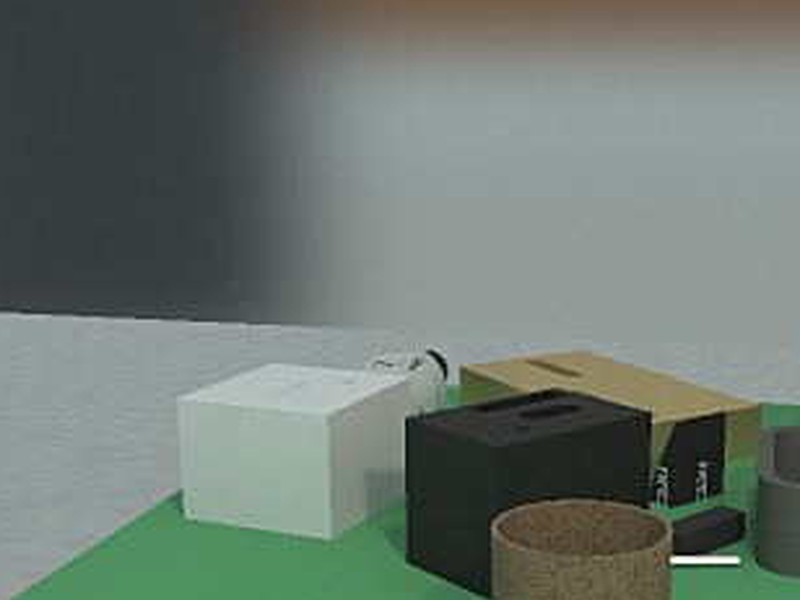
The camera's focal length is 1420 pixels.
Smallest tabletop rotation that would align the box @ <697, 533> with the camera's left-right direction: 40 degrees
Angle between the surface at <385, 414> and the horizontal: 90 degrees
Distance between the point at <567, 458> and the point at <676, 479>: 14.3 centimeters
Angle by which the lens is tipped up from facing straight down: 80 degrees
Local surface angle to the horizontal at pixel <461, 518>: 90 degrees
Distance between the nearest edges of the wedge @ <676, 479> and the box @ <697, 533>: 4.6 centimeters
